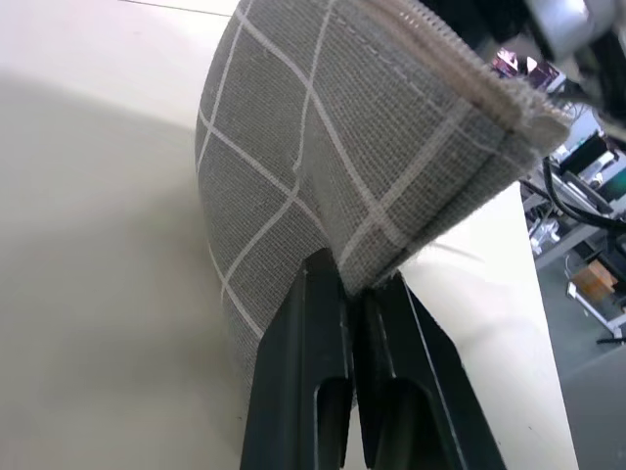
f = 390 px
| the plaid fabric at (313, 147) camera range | 9.1 cm |
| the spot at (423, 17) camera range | 6.7 cm |
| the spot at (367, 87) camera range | 7.2 cm |
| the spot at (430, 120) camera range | 6.1 cm |
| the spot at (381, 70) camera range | 7.0 cm |
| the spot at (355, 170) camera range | 7.2 cm |
